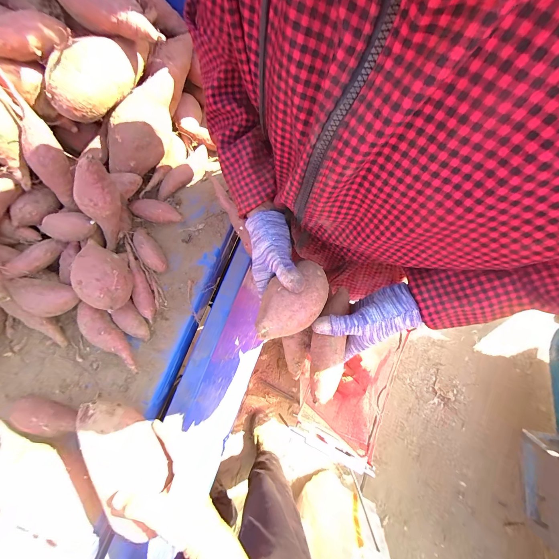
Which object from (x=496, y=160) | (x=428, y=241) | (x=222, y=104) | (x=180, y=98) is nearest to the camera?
(x=496, y=160)

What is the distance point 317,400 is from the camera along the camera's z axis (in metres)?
0.288

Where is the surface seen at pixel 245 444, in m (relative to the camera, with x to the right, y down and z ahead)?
(-0.165, 0.806, 1.208)

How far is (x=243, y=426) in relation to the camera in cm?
122.1

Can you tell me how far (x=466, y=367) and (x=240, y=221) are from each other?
146.2cm

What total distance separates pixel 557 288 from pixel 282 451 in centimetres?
126.1

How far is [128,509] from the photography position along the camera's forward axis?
0.910 feet

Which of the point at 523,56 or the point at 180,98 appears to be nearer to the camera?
the point at 523,56

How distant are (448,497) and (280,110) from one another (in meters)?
1.726

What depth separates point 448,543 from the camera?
3.769 ft

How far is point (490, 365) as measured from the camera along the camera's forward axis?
1315 mm

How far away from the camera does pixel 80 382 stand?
0.433 meters

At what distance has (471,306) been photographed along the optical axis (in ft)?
0.865

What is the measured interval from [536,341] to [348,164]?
6.086 feet

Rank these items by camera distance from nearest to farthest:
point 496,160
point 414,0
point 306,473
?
point 414,0, point 496,160, point 306,473

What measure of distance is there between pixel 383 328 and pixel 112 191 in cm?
43.8

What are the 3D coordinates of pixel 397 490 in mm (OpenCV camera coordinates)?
(562, 1000, 1177)

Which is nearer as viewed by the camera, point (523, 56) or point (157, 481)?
point (523, 56)

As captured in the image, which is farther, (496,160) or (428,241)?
(428,241)

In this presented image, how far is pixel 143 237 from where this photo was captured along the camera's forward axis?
1.520 ft

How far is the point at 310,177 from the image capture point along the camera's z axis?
0.689 feet

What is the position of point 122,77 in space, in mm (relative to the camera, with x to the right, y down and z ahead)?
(-240, -310, 379)

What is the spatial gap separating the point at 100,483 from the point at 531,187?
0.484m
